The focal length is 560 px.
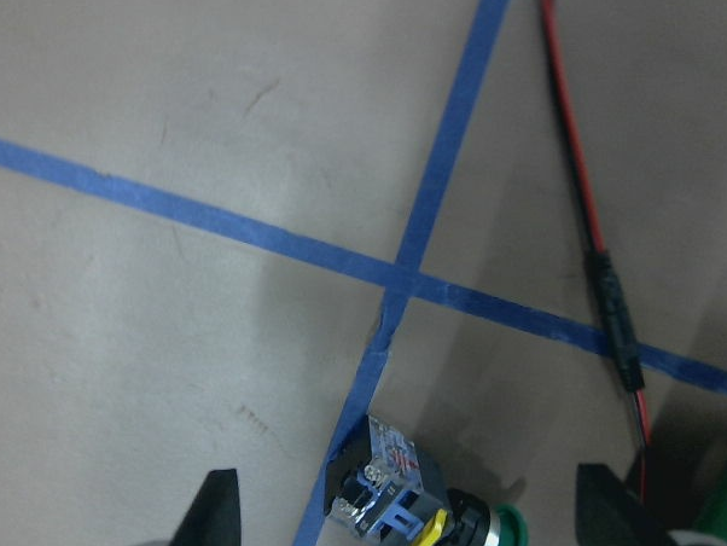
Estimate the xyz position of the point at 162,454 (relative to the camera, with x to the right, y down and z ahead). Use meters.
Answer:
(-0.084, 0.076, 0.234)

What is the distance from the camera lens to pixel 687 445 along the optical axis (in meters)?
0.238

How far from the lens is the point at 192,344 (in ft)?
0.726

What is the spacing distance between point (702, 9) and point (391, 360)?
6.63 inches

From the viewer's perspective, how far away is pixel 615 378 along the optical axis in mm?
229

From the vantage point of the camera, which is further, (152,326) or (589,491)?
(152,326)

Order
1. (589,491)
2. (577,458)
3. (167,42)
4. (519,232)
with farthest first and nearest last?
1. (577,458)
2. (519,232)
3. (167,42)
4. (589,491)

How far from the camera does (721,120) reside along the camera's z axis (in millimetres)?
204

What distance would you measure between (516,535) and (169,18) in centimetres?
22.5

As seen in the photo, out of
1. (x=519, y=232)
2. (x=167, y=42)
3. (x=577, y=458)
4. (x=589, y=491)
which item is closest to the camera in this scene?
(x=589, y=491)

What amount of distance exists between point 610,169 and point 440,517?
0.464ft

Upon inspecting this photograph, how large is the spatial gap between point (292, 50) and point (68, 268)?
0.384 feet

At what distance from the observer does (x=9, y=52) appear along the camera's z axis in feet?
0.625

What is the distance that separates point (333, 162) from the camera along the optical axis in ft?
0.670

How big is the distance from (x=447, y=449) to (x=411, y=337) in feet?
0.175

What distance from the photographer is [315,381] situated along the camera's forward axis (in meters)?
0.227

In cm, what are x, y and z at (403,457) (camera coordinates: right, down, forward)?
(1.5, 7.0, 21.2)

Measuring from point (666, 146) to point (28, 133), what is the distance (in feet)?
0.758

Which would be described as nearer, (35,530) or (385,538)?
(385,538)

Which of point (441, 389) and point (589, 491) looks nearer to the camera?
point (589, 491)

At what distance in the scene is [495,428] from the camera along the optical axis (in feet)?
0.766

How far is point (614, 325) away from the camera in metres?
0.217

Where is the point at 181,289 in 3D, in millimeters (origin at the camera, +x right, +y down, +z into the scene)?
(-70, 6, 215)
